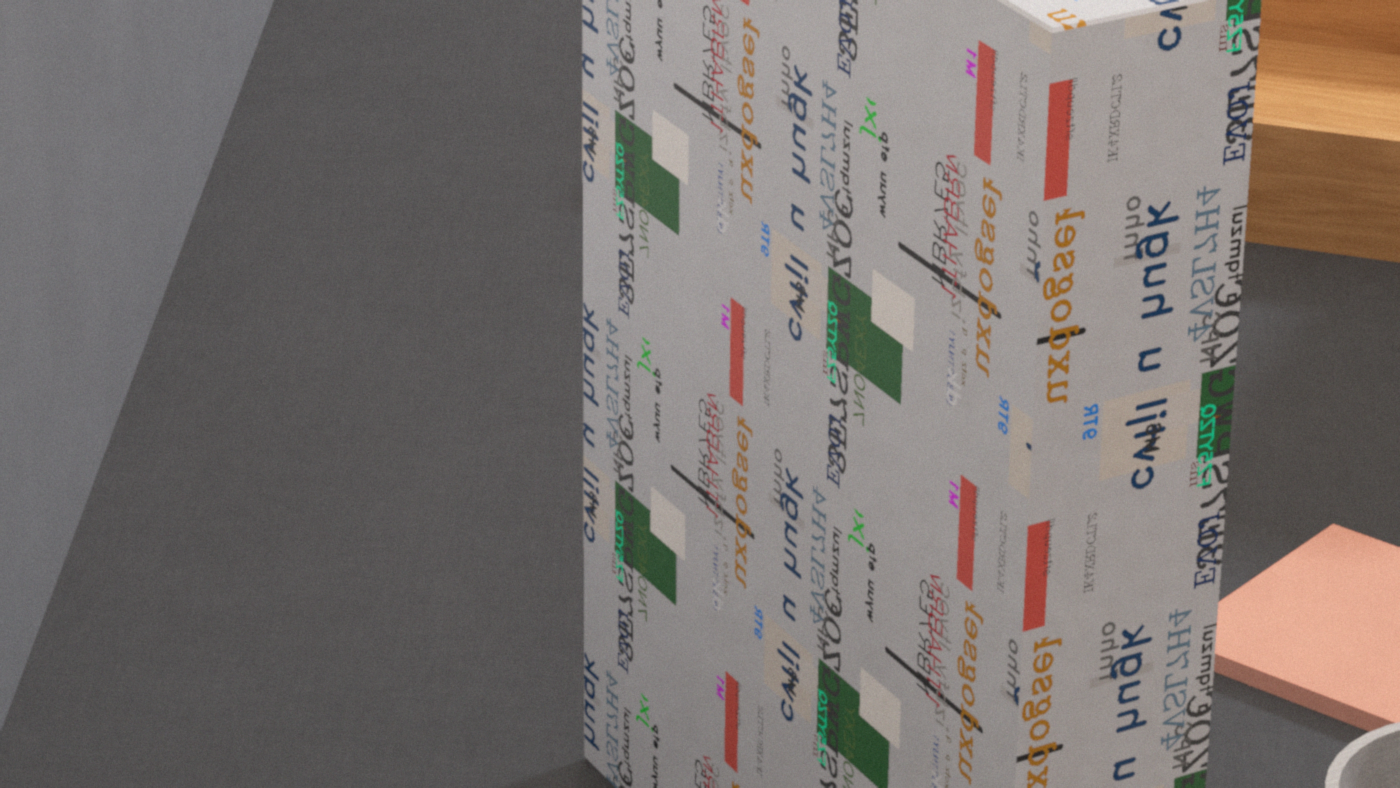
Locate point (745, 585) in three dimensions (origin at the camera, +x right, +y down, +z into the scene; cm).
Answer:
(1.1, 4.7, 107.7)

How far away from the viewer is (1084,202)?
921mm

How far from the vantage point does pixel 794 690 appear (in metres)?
1.066

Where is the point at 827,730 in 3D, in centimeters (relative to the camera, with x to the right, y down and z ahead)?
(3.1, 8.1, 105.5)

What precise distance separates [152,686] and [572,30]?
49.8cm

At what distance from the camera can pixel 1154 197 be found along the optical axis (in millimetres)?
930

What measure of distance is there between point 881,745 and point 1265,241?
49.8cm

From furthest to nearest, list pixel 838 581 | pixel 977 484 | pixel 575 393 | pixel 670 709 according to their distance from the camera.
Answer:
pixel 575 393 > pixel 670 709 > pixel 838 581 > pixel 977 484

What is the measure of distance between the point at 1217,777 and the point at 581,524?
22.3cm

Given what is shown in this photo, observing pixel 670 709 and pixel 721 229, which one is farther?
pixel 670 709

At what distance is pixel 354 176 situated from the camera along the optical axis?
1.531 m

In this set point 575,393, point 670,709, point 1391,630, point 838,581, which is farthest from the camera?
point 575,393

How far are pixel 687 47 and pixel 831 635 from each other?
0.144 meters

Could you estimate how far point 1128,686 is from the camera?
0.984m

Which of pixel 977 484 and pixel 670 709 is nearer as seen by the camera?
pixel 977 484

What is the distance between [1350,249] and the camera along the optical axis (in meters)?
1.479

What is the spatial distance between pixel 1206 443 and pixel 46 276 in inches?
16.00

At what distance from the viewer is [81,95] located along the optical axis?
1.286m

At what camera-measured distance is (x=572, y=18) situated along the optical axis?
1665 millimetres

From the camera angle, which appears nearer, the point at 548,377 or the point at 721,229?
the point at 721,229

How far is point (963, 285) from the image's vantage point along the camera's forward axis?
3.123 ft

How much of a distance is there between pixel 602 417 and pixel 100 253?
0.255 metres

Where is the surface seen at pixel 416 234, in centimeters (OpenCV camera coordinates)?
(-9.6, -5.4, 148.9)
